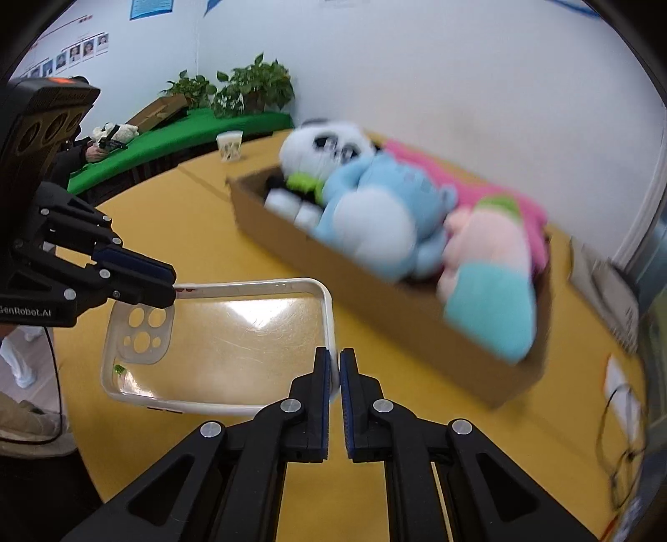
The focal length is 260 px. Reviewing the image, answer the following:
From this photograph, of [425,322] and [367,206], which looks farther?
[367,206]

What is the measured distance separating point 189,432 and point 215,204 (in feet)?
1.292

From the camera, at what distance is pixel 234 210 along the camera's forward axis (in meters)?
0.338

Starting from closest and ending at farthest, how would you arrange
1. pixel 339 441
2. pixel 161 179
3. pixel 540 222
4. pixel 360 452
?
1. pixel 360 452
2. pixel 339 441
3. pixel 540 222
4. pixel 161 179

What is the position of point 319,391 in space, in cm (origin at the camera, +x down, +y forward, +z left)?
(3.8, 8.7, 0.4)

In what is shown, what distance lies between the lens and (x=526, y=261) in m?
0.195

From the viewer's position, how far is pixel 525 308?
17.1cm

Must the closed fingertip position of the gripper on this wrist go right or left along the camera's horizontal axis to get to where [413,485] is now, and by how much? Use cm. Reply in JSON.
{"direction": "right", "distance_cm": 1.8}

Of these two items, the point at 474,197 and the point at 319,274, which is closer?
the point at 319,274

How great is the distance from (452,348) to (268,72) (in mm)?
1389

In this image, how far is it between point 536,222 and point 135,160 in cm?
126.5

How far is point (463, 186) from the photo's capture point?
343mm

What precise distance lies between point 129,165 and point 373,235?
107.2 centimetres

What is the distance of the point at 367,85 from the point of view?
808 mm

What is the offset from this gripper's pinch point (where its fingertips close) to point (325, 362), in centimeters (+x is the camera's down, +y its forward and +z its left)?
(-0.4, -2.3, 0.3)

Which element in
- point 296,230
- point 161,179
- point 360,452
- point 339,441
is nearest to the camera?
point 360,452

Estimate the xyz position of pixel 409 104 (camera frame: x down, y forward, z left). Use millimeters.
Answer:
(-699, 756, -299)

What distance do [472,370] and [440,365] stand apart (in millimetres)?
36

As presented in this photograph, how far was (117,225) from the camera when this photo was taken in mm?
375

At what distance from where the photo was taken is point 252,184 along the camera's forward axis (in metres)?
0.361

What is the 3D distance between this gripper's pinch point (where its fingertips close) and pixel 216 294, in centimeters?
8.7

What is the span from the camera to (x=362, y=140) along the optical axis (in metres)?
0.333

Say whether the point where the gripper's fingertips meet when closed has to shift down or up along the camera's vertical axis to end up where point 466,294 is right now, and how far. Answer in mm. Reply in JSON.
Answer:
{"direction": "up", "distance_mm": 31}

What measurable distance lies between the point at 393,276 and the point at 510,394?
7.12 inches

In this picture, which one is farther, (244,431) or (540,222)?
(540,222)

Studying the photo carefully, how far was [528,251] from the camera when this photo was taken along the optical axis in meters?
0.202

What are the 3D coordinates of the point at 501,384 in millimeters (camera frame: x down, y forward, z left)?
(87, 181, -154)
